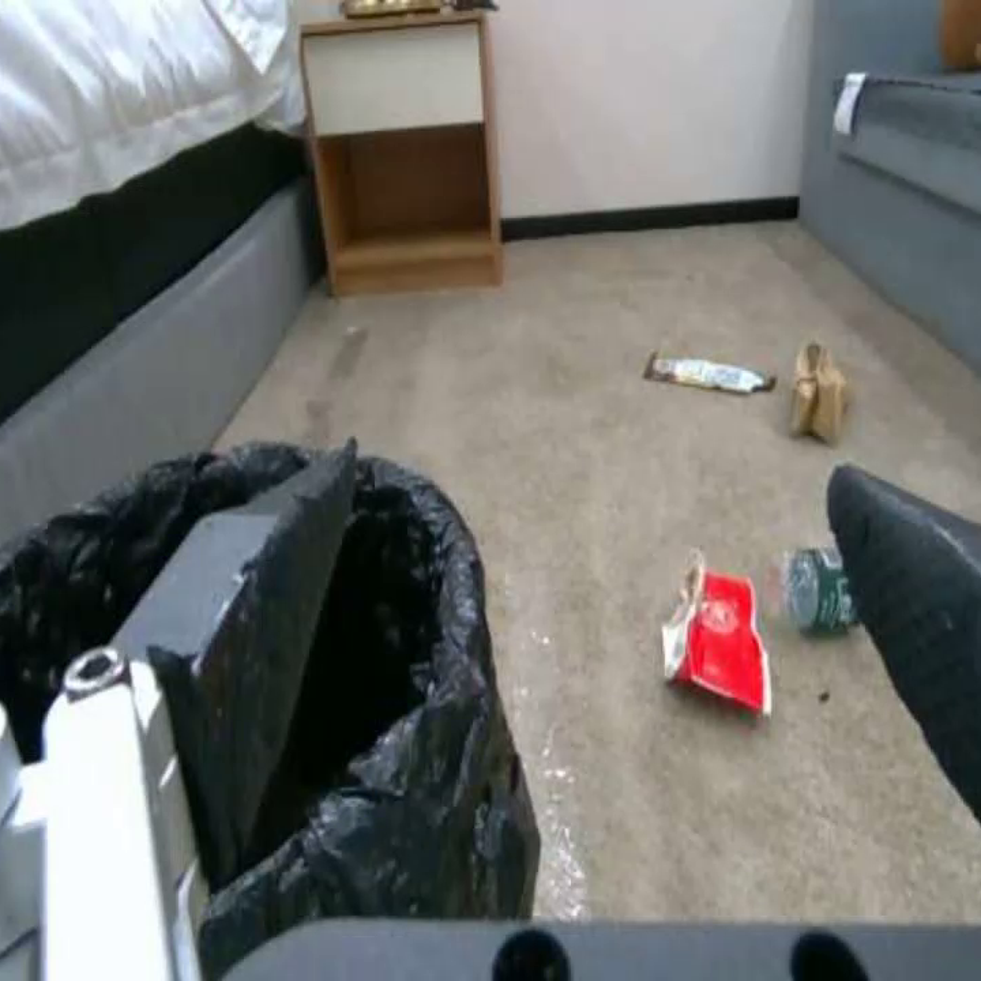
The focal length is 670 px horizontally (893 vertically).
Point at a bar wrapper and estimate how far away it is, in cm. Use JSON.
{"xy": [713, 642], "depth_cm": 62.9}
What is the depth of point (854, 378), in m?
1.10
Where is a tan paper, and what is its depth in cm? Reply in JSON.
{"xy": [818, 379], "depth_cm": 94.4}
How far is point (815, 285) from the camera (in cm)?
144.3
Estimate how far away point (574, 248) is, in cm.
175.0
